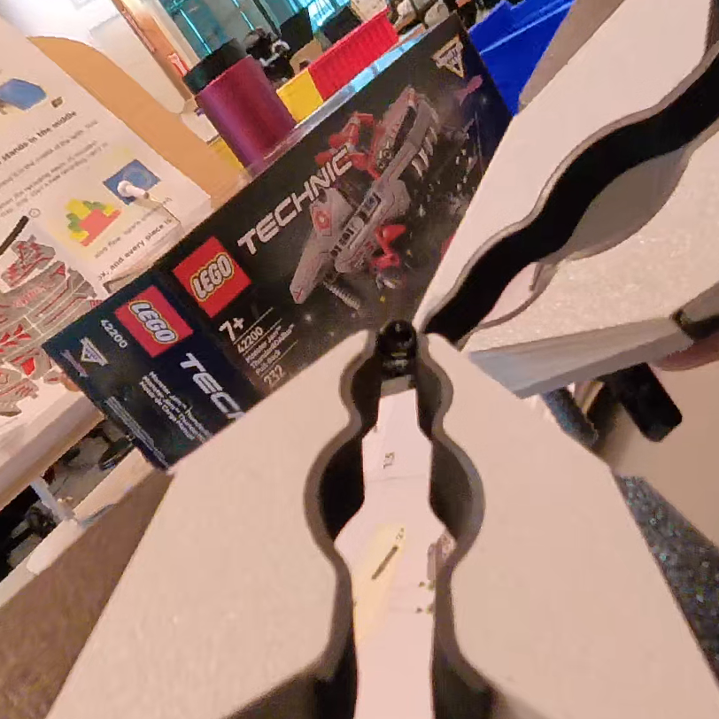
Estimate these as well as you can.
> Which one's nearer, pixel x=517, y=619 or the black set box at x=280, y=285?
Pixel x=517, y=619.
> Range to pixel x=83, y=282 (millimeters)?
456 mm.
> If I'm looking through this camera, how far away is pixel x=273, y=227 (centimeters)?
39.0 cm.
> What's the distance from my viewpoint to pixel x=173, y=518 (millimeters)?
89 mm.
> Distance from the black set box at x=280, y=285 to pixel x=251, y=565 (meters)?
0.316 m.
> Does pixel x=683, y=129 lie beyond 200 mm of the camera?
Nope.
